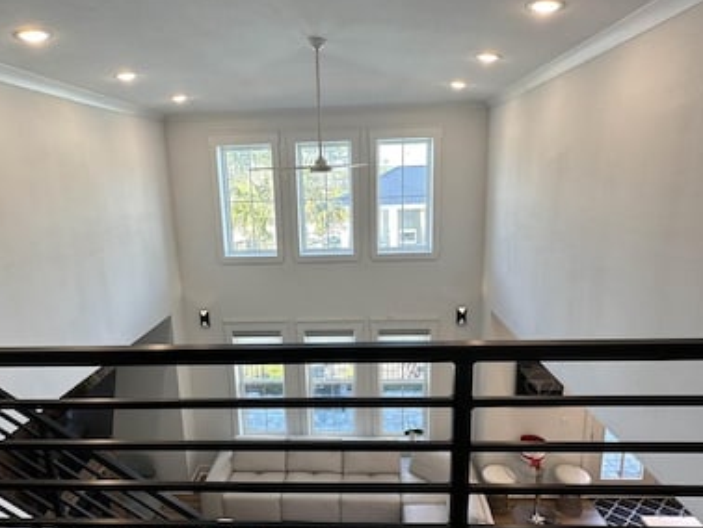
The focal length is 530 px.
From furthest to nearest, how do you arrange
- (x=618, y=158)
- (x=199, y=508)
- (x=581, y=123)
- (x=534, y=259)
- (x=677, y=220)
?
(x=199, y=508)
(x=534, y=259)
(x=581, y=123)
(x=618, y=158)
(x=677, y=220)

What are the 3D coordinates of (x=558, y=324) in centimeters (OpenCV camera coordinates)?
(165, 50, 429)

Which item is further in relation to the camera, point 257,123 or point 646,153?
point 257,123

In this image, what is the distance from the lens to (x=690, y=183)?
259cm

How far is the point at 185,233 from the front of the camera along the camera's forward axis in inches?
289

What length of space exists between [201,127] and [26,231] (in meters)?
3.59

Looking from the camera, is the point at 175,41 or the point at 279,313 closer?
the point at 175,41

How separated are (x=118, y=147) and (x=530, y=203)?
4.28m

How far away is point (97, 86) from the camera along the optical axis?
461 centimetres

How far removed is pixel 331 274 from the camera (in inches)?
293

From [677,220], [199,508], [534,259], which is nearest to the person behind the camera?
[677,220]

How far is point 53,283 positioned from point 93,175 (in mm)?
1302

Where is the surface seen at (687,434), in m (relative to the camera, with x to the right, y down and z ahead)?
(1.58, 0.81, 2.54)

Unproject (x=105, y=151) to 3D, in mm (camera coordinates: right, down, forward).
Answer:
(-2507, -1130, 5268)

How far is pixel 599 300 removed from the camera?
3.53 metres

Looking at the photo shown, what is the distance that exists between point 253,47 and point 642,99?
8.00 feet

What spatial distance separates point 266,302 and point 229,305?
55 cm

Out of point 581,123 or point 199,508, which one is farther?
point 199,508

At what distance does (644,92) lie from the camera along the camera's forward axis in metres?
3.01

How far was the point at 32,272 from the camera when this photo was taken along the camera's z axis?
155 inches

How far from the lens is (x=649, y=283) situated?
9.61 feet

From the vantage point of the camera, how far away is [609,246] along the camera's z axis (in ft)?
11.2

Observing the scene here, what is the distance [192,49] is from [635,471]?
7.97 meters
